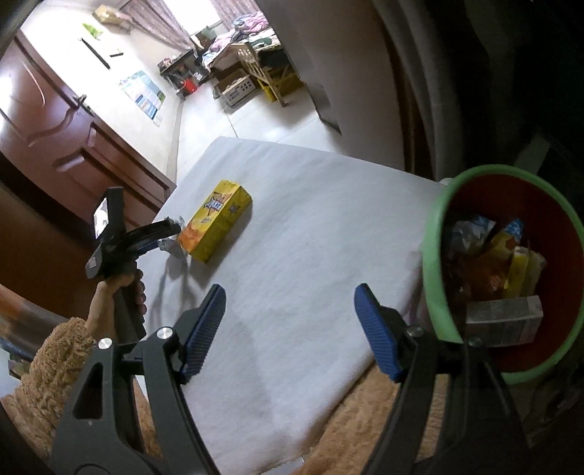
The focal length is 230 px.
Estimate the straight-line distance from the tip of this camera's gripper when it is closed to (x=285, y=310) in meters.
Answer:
0.14

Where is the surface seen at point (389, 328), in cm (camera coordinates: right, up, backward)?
(4.0, -4.0, -8.0)

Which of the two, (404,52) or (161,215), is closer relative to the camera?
(404,52)

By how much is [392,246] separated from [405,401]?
0.678ft

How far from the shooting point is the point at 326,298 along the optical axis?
0.781 ft

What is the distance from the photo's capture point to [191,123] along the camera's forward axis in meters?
2.19

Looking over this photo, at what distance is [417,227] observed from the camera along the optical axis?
22.9cm

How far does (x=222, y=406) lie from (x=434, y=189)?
1.272ft

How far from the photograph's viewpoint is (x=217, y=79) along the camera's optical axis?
1688 millimetres

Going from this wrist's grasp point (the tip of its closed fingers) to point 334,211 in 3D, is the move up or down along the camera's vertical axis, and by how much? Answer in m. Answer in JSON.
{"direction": "up", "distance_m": 0.061}

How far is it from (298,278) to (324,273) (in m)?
0.03

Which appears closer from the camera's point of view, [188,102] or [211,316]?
[211,316]

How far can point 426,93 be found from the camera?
0.673 feet

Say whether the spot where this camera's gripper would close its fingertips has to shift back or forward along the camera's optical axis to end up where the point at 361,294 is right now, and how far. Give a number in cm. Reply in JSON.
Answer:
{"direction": "back", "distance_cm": 2.1}

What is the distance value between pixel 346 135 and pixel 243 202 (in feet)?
1.28

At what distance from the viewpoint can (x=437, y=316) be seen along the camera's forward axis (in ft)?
0.50

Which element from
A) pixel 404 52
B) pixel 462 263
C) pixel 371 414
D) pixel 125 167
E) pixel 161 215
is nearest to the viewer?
pixel 371 414

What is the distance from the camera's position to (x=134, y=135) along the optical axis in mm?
1280

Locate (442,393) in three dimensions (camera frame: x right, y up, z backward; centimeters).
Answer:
(13.7, -14.9, -12.9)

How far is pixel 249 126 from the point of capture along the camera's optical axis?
1.47 meters

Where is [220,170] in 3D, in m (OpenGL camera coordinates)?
(-0.155, 0.128, -0.455)

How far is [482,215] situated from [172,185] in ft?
4.82

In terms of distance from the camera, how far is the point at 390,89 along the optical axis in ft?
0.85

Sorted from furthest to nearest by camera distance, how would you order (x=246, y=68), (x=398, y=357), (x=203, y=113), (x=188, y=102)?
(x=188, y=102) → (x=203, y=113) → (x=246, y=68) → (x=398, y=357)

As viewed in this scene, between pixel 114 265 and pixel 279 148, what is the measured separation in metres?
0.34

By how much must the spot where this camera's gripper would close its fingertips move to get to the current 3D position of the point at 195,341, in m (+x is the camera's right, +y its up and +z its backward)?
(-0.040, -0.008, 0.054)

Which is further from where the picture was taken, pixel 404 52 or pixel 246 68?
pixel 246 68
